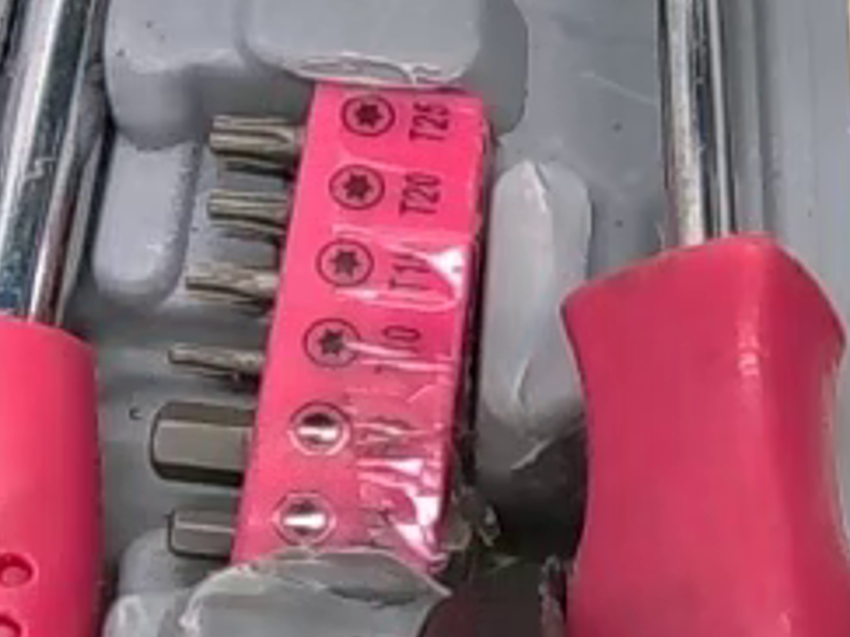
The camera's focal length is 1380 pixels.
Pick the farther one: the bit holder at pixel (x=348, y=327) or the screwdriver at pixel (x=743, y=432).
The bit holder.
